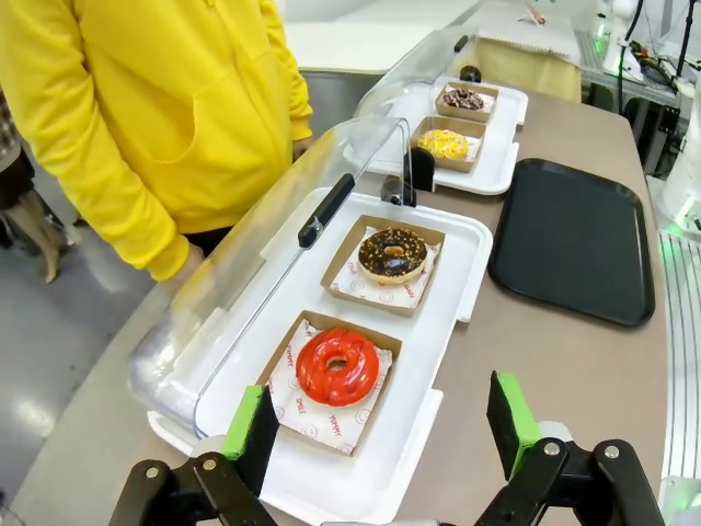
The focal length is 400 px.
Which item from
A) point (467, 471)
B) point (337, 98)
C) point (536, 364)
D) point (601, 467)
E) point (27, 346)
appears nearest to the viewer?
point (601, 467)

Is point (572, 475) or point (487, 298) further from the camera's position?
point (487, 298)

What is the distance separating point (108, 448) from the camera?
121.8cm

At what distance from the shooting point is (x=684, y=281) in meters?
0.637

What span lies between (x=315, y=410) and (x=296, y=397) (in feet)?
0.093

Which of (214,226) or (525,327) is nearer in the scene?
(525,327)

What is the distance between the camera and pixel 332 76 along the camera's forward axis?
3.786 ft

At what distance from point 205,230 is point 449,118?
0.528m

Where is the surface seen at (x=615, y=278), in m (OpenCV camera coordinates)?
(0.398, 0.015, 0.506)

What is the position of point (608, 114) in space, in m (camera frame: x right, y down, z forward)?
(0.693, -0.415, 0.852)

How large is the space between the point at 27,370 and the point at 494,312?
6.720 ft

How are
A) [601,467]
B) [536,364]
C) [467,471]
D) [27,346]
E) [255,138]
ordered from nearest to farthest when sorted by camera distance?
1. [601,467]
2. [467,471]
3. [536,364]
4. [255,138]
5. [27,346]

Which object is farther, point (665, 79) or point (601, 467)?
point (665, 79)

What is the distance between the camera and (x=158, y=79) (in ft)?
1.514

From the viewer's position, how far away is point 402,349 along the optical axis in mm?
466

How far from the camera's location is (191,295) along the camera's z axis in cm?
32.1

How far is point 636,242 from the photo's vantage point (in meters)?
0.549

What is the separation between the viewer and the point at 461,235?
22.68 inches

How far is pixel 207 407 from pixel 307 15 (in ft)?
6.345

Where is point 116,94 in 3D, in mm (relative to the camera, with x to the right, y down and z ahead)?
(-329, -245, 454)

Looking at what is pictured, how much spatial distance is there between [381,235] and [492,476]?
34.5cm

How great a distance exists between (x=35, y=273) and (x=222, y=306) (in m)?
2.413

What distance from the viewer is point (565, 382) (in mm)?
413
